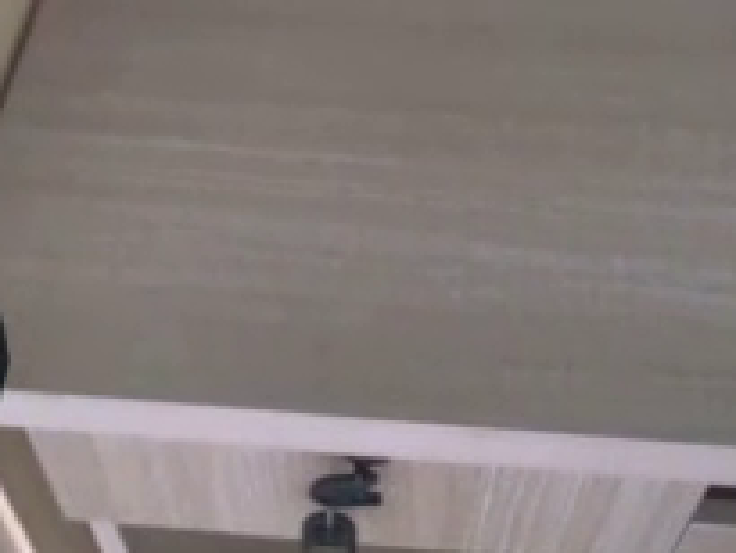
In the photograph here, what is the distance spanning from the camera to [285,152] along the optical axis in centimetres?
50.8

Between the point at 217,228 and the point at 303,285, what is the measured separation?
4.5 cm

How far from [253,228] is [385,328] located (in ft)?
0.235

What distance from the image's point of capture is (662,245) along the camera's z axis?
485 mm

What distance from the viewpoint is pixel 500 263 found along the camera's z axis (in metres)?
0.475

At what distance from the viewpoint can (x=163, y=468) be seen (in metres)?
0.490

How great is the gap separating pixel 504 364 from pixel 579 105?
143mm

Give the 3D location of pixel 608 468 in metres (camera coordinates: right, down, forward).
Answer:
(0.087, 0.072, 0.440)

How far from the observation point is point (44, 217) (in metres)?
0.481

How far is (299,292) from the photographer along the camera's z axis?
46.3 cm

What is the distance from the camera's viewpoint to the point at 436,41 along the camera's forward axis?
1.813ft

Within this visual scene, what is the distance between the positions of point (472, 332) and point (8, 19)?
0.248 metres

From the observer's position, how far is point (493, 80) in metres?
0.539

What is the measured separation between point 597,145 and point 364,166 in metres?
0.100

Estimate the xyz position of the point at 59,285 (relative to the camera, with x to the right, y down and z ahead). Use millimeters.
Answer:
(-121, 5, 461)

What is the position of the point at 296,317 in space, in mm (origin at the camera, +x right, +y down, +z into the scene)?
(-29, 17, 455)

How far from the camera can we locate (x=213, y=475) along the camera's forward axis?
1.601 ft
